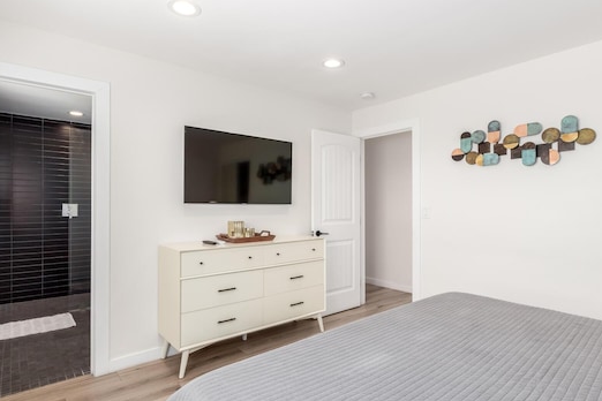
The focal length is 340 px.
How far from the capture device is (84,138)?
14.8ft

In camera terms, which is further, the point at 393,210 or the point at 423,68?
the point at 393,210

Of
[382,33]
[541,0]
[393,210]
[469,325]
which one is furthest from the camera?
[393,210]

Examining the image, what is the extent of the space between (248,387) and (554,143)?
275 cm

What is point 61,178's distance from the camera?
443 cm

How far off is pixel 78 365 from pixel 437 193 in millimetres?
3332

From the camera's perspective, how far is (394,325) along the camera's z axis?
5.13 feet

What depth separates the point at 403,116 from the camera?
362cm

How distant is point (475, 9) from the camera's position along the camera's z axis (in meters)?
1.99

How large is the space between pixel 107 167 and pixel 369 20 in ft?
6.65

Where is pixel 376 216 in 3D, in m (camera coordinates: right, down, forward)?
(1.15, 0.24, 5.21)

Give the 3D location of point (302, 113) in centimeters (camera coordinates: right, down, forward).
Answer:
(2, -93, 368)

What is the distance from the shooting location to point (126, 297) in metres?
2.55

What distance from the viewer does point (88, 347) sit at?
287 centimetres

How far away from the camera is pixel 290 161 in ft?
11.5

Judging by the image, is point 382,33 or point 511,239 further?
point 511,239

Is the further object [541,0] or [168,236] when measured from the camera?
[168,236]

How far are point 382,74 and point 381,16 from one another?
933mm

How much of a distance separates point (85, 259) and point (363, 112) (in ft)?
13.1

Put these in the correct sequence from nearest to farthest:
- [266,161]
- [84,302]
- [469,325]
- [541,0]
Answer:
[469,325] → [541,0] → [266,161] → [84,302]

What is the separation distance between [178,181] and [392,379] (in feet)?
7.50

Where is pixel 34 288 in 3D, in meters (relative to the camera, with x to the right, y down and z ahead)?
(-3.27, 1.08, 4.21)

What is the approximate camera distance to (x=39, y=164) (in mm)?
4278
